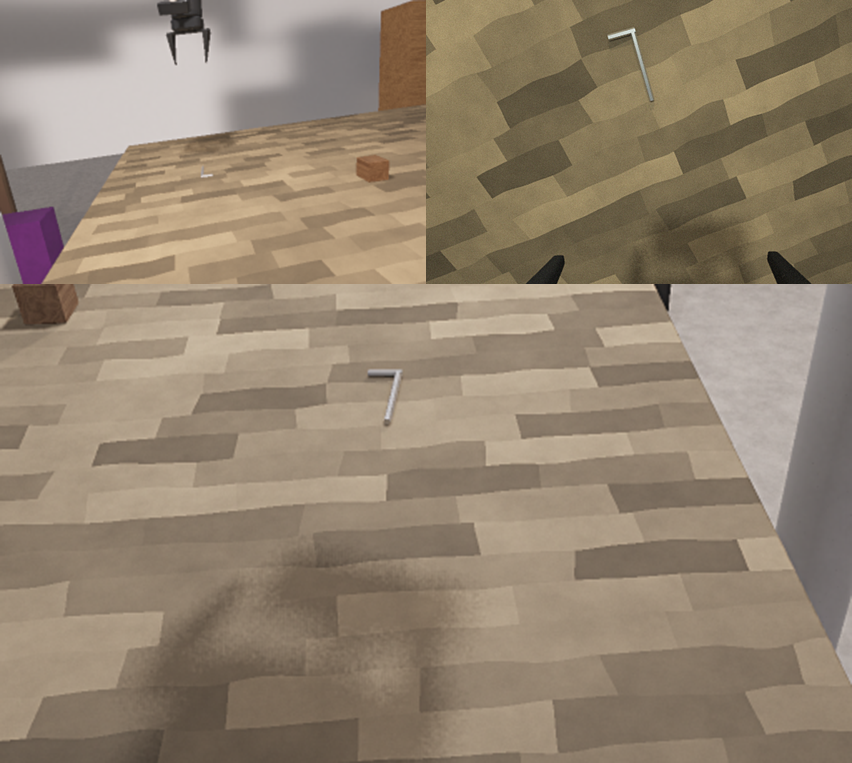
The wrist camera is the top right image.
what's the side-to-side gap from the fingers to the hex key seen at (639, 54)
From here, 1 in to the left.

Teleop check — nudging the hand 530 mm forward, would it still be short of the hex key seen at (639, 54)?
No

